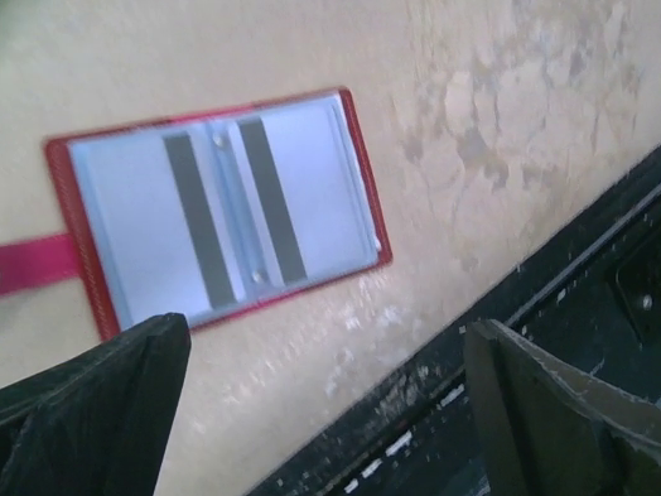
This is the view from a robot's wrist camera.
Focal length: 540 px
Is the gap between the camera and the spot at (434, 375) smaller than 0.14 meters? No
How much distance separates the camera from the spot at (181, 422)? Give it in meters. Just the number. 0.268
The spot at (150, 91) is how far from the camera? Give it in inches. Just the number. 10.5
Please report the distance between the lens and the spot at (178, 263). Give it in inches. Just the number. 10.2
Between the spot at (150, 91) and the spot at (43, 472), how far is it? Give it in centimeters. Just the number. 22.2
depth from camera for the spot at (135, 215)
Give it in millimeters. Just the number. 251
